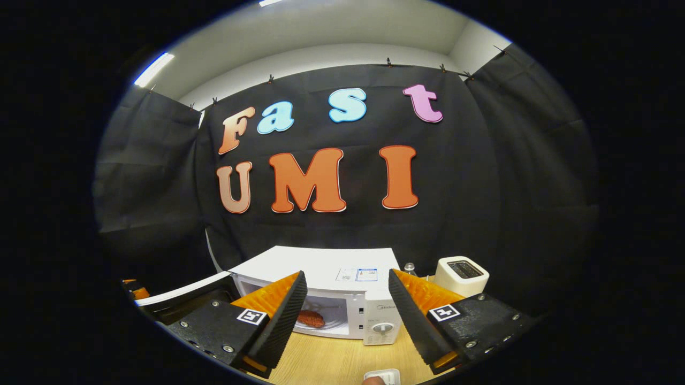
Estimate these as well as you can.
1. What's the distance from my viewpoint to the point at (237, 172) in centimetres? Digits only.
79.2
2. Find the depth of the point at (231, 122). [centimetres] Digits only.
81.4
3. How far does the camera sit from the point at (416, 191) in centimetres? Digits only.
71.7
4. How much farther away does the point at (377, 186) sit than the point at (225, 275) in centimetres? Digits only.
43.2
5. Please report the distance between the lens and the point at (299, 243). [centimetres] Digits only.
77.9
